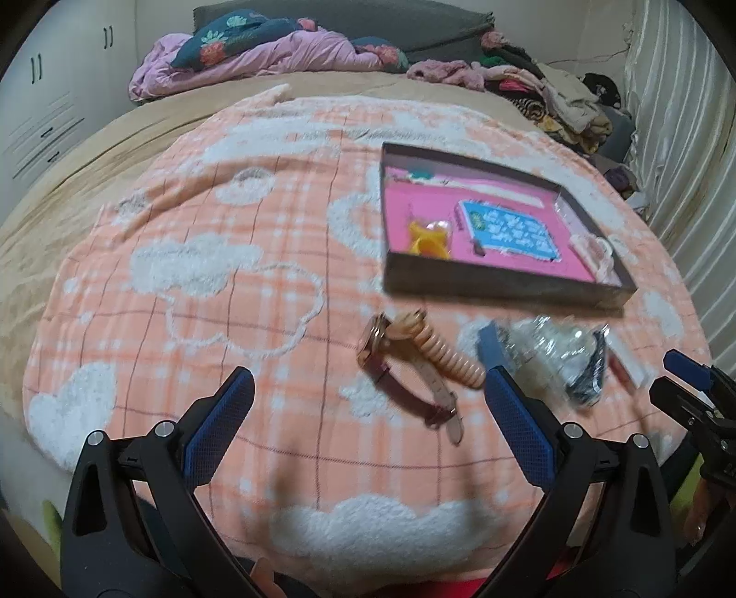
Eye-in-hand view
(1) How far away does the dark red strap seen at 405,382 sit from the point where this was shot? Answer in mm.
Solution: 182 millimetres
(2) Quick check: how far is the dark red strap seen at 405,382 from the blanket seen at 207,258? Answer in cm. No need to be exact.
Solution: 20 centimetres
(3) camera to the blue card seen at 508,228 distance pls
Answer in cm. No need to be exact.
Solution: 30 centimetres
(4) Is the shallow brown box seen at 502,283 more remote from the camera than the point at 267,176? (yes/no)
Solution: no
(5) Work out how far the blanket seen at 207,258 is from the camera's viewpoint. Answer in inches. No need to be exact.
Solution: 9 inches
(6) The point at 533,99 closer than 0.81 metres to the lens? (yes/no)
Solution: no
